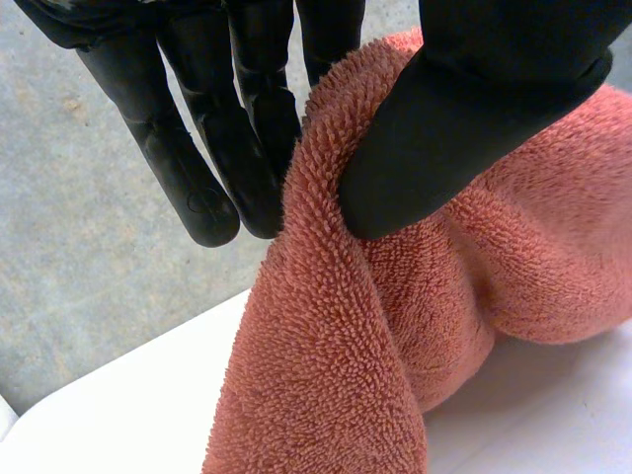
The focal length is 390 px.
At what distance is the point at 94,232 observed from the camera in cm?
64.6

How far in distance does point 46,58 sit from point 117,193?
220mm

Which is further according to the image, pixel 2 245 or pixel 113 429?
pixel 2 245

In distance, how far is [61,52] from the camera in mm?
588

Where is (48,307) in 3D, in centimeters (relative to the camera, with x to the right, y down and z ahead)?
(-44.7, 11.2, 64.1)

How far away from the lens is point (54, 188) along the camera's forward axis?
61.7 cm

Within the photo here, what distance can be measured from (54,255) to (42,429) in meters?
0.263

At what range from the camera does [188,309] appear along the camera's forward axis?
2.352ft

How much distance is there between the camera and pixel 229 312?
0.681m

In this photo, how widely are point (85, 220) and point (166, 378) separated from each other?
0.980ft

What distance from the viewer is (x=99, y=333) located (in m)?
0.673

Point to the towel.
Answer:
(395, 327)

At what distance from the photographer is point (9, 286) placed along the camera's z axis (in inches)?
24.33

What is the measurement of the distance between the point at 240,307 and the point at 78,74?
1.491ft

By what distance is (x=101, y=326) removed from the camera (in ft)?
2.208

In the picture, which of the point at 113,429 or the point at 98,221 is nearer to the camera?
the point at 113,429

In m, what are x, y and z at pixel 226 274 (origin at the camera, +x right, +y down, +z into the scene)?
(-0.170, 0.064, 0.730)
